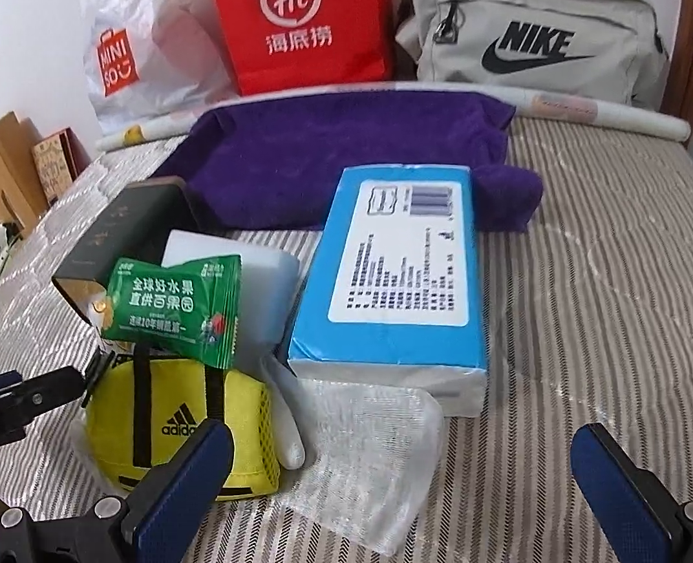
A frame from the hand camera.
depth reading for the spot at (167,540): 6.7 cm.
camera-to-spot at (379,292) distance: 18.9 cm.
sensor-to-spot at (253,434) distance: 18.2 cm.
the spot at (635,558) camera range: 5.2 cm.
